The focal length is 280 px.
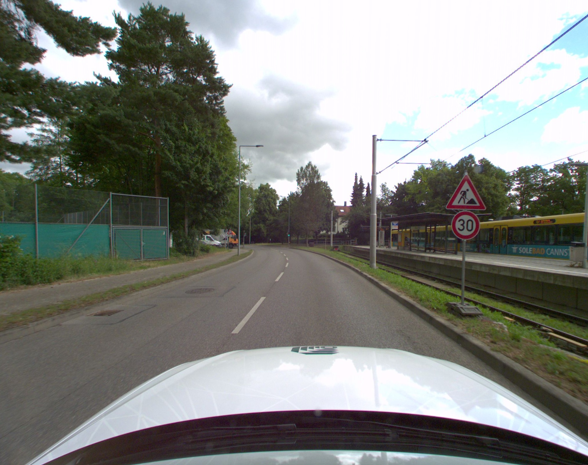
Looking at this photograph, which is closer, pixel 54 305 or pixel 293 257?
pixel 54 305

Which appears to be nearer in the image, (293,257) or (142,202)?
(293,257)

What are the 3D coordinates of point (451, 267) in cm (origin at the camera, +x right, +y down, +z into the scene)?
(890, 193, 1523)

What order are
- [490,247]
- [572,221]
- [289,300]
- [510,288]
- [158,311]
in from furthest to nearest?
[490,247]
[572,221]
[510,288]
[289,300]
[158,311]

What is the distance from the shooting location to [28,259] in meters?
9.09

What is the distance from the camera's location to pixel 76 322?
221 inches

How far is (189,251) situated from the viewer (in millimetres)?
21082

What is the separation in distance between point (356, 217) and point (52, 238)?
5069cm

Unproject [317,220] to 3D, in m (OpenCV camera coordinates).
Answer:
(4.38, -2.03, 49.84)

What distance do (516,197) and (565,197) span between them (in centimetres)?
828

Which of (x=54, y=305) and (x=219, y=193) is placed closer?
(x=54, y=305)

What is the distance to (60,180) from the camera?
144 feet

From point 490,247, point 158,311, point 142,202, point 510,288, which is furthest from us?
point 142,202

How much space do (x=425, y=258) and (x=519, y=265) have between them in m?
6.83

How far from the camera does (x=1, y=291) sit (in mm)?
7815

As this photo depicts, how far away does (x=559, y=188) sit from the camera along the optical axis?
52177 mm

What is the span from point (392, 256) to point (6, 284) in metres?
23.9

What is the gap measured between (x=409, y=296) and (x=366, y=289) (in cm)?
183

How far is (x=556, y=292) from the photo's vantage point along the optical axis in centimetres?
873

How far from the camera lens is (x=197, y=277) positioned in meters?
12.1

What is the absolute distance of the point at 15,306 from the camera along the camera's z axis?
20.9 ft

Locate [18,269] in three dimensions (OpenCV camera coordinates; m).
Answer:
(-8.02, 1.07, 8.74)

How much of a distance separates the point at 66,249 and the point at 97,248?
134cm
